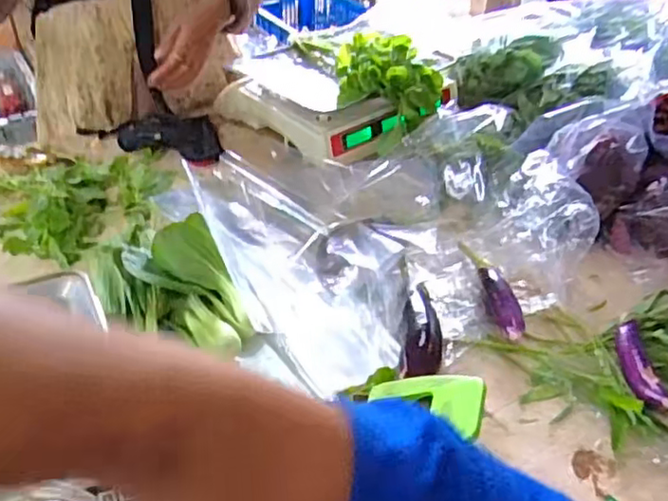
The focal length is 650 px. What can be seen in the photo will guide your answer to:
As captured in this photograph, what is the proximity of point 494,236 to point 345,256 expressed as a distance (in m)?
0.237

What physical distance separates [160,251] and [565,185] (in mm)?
532

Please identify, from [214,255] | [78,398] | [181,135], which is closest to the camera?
[78,398]

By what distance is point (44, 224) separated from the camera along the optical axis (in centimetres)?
91.1

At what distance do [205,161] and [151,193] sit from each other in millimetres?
123

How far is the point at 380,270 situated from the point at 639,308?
0.334 metres

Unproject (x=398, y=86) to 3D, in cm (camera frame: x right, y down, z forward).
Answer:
(10.1, -25.7, 103.1)

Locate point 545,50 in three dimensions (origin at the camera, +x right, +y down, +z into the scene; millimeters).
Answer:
(370, -350, 1151)

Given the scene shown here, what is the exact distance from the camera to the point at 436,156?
1028mm

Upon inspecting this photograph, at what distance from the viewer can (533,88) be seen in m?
1.129

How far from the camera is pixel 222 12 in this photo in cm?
108.9

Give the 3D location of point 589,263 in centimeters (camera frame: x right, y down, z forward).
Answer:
(33.9, 1.7, 87.2)

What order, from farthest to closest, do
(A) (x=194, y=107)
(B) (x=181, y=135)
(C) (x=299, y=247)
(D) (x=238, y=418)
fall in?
(A) (x=194, y=107), (B) (x=181, y=135), (C) (x=299, y=247), (D) (x=238, y=418)

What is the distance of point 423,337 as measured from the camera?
29.08 inches

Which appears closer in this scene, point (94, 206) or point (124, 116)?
point (94, 206)

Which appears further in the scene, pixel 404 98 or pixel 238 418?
pixel 404 98

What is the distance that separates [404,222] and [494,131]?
0.217m

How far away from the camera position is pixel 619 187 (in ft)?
2.968

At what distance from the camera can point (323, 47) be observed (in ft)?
3.937

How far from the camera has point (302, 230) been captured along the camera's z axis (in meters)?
0.918

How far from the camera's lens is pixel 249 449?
16.9 centimetres

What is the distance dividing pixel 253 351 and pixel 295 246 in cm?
19.0

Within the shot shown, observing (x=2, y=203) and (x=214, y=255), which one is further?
(x=2, y=203)
